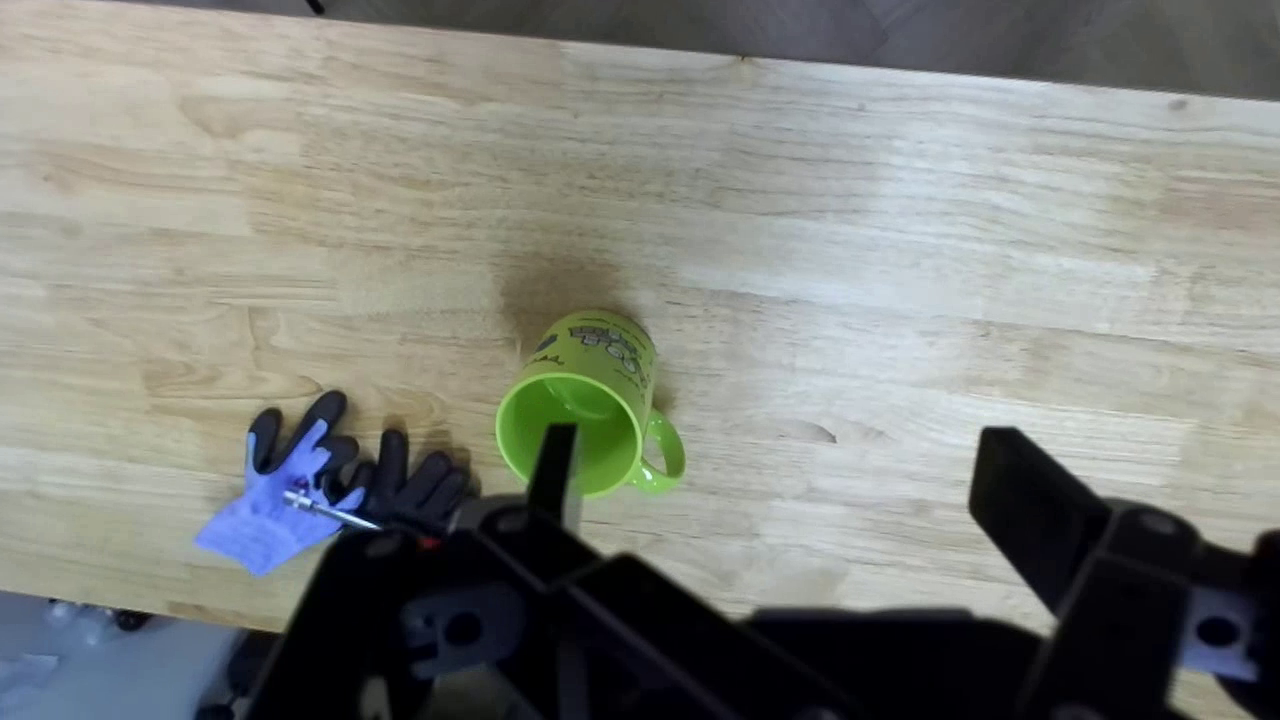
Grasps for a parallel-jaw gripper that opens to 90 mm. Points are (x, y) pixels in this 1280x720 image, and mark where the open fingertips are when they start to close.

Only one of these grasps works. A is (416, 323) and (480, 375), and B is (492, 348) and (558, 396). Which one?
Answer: B

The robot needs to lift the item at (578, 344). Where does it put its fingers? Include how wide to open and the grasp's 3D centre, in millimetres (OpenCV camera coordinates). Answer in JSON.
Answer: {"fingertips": [[519, 348], [663, 402]], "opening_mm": 90, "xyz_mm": [-31, 7, 429]}

